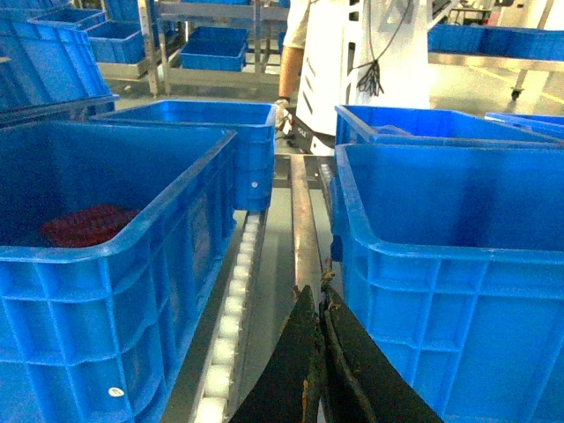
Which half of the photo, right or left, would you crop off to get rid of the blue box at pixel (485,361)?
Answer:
Right.
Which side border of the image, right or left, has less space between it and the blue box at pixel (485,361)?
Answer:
Right.
